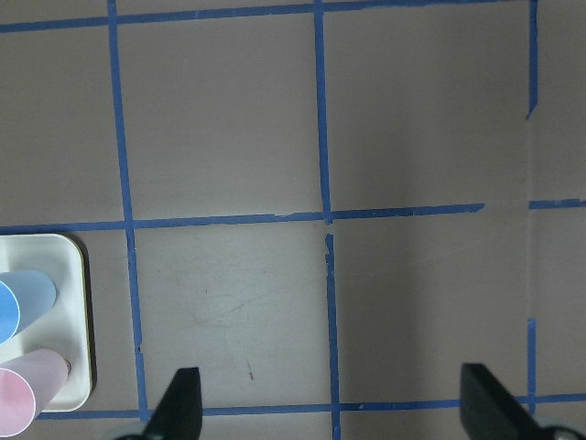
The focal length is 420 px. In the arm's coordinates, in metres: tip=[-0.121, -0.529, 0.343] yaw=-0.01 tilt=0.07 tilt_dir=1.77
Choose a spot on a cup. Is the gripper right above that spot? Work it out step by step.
Cup: pixel (27, 291)
Going straight down, the gripper lands at: (312, 256)
Error right in the picture ≈ -0.314 m
Error up in the picture ≈ -0.025 m
Picture right, in the arm's axes = (cos(yaw), sin(yaw)) = (cos(-0.01), sin(-0.01)) = (1.000, -0.010)
Picture up, in the arm's axes = (-sin(yaw), cos(yaw)) = (0.010, 1.000)
Move = error right × picture right + error up × picture up = -0.314 × (1.000, -0.010) + (-0.025) × (0.010, 1.000) = (-0.314, -0.022) m
Target = tip + move = (-0.121, -0.529) + (-0.314, -0.022) = (-0.435, -0.551) m
Length of the move = √((-0.314)² + (-0.022)²) = 0.315 m
Lined up (within 0.02 m)? 0.315 ≥ 0.02, so no
